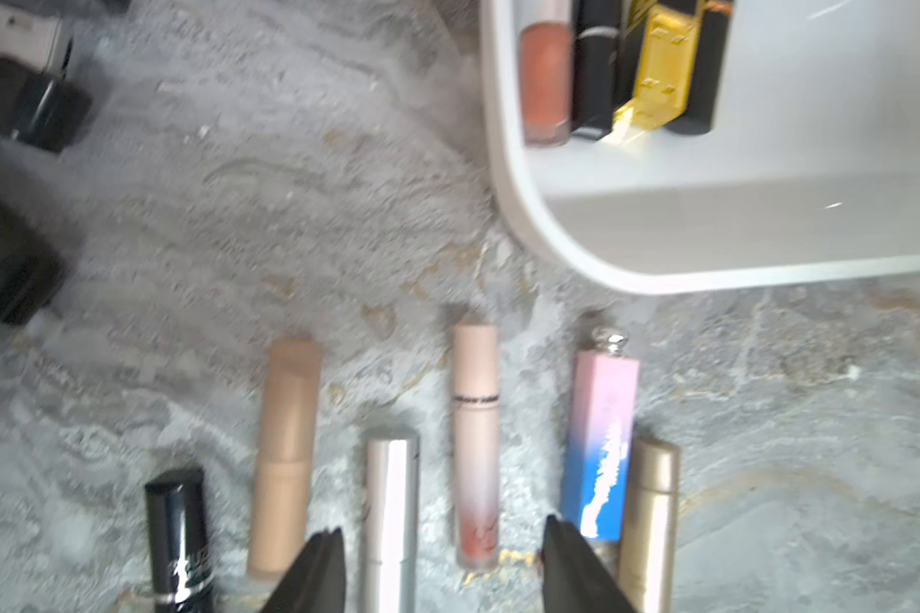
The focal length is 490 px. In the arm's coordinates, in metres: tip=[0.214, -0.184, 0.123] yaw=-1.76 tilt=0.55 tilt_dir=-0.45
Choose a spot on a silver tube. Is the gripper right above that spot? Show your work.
Silver tube: pixel (390, 508)
Where the gripper would land: (402, 417)
Gap right in the picture ≈ -0.006 m
Gap up in the picture ≈ -0.027 m
Picture right, in the arm's axes = (cos(yaw), sin(yaw)) = (cos(-1.76), sin(-1.76)) = (-0.188, -0.982)
Picture up, in the arm's axes = (-sin(yaw), cos(yaw)) = (0.982, -0.188)
Move = gap right × picture right + gap up × picture up = -0.006 × (-0.188, -0.982) + (-0.027) × (0.982, -0.188) = (-0.025, 0.011) m
Target = tip + move = (0.214, -0.184) + (-0.025, 0.011) = (0.189, -0.173) m
Length of the move = √((-0.025)² + 0.011²) = 0.027 m
Lined up (within 0.02 m)? 0.027 ≥ 0.02, so no
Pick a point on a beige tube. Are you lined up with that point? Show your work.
Beige tube: pixel (292, 383)
Where the gripper would land: (402, 417)
Gap right in the picture ≈ -0.042 m
Gap up in the picture ≈ 0.016 m
Picture right, in the arm's axes = (cos(yaw), sin(yaw)) = (cos(-1.76), sin(-1.76)) = (-0.188, -0.982)
Picture up, in the arm's axes = (-sin(yaw), cos(yaw)) = (0.982, -0.188)
Move = gap right × picture right + gap up × picture up = -0.042 × (-0.188, -0.982) + 0.016 × (0.982, -0.188) = (0.024, 0.038) m
Target = tip + move = (0.214, -0.184) + (0.024, 0.038) = (0.238, -0.146) m
Length of the move = √(0.024² + 0.038²) = 0.045 m
Lined up (within 0.02 m)? 0.045 ≥ 0.02, so no
